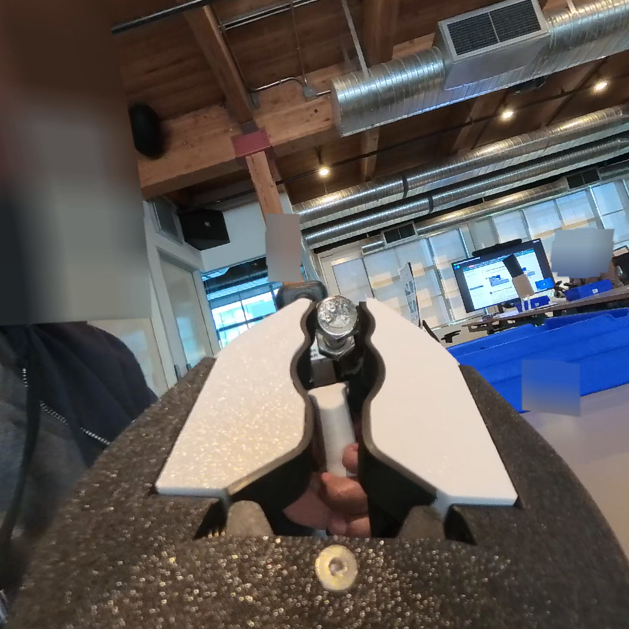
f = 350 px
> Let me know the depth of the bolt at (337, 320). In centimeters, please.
Approximately 13.4 centimeters.
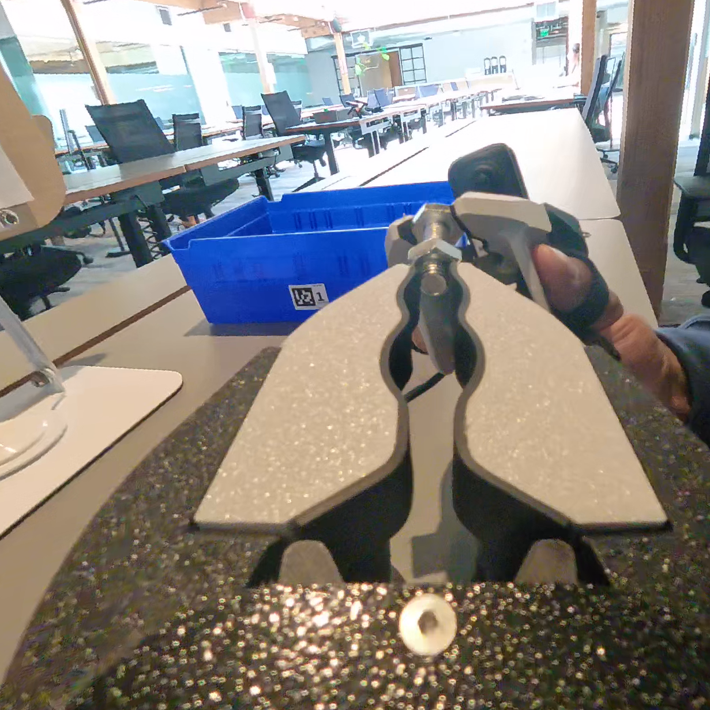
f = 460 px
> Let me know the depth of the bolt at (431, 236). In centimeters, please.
Approximately 15.0 centimeters.
